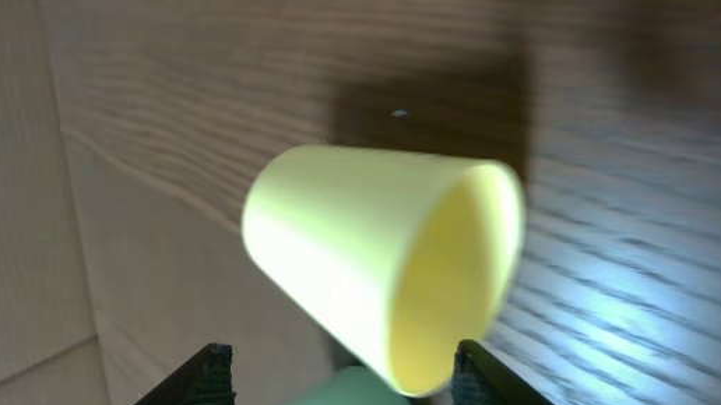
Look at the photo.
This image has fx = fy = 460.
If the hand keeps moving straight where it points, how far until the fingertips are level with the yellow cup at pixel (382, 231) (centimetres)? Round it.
Approximately 4 cm.
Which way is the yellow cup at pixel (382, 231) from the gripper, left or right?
The yellow cup at pixel (382, 231)? right.
